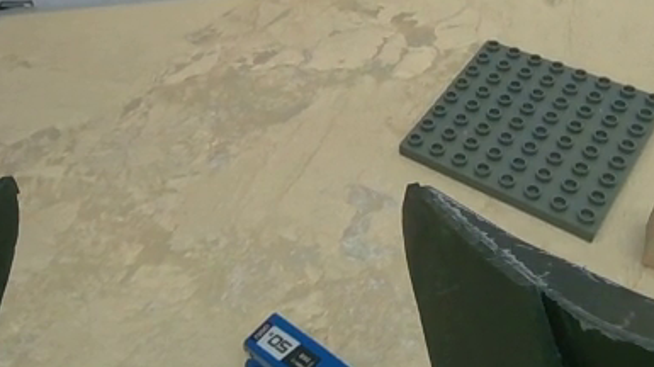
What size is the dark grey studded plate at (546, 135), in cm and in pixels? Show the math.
Physical size: about 12.5 cm
Opposite edges: (448, 86), (628, 170)
Size in pixels = sqrt((628 - 448)^2 + (170 - 86)^2) = 199 px
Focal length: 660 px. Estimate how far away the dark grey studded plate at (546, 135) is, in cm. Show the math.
Depth = focal length * physical size / size in pixels = 660 * 12.5 / 199 = 41.5 cm
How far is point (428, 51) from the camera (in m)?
0.518
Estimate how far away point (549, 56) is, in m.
0.493
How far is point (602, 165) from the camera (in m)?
0.403
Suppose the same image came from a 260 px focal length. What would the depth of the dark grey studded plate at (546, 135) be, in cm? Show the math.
Depth = focal length * physical size / size in pixels = 260 * 12.5 / 199 = 16.3 cm
